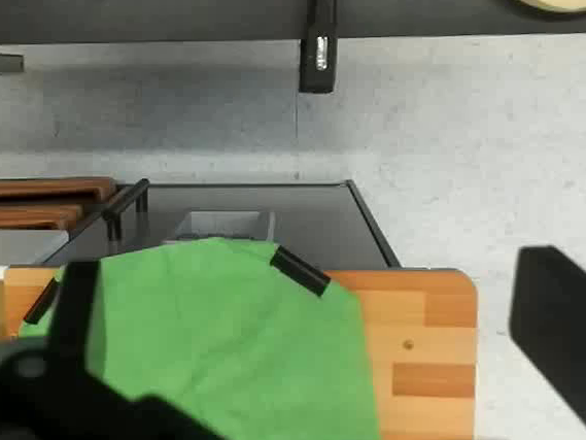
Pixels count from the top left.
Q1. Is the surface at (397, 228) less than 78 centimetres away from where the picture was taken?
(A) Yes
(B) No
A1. (B) No

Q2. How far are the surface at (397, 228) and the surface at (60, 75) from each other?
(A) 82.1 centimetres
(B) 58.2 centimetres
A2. (B) 58.2 centimetres

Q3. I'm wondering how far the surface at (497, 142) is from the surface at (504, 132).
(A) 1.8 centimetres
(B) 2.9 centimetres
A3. (A) 1.8 centimetres

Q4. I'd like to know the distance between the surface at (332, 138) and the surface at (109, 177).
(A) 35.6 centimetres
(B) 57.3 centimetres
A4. (A) 35.6 centimetres

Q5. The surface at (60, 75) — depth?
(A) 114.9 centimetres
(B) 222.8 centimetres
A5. (A) 114.9 centimetres

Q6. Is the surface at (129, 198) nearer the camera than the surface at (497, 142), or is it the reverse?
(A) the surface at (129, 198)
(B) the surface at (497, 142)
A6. (A) the surface at (129, 198)

